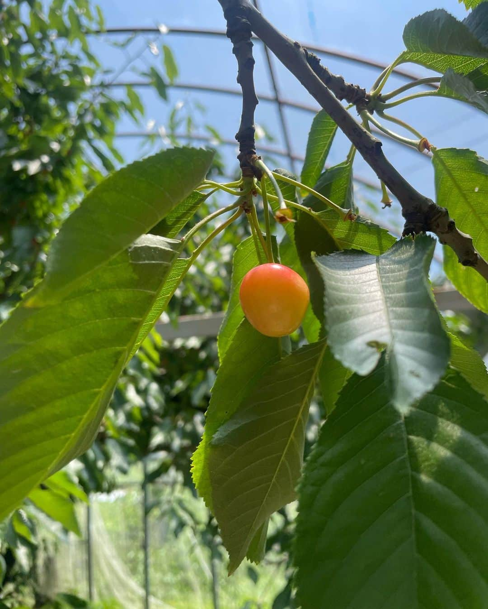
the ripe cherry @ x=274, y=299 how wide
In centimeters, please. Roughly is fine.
Something like 2 cm.
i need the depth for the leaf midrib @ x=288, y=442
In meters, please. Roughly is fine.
Maybe 0.30 m.
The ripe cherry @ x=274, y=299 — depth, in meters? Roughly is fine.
The ripe cherry @ x=274, y=299 sits about 0.27 m away.
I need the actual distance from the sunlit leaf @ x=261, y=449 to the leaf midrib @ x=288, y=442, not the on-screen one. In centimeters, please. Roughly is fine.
About 1 cm apart.
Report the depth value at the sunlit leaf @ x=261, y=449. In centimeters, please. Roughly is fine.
The sunlit leaf @ x=261, y=449 sits about 29 cm away.
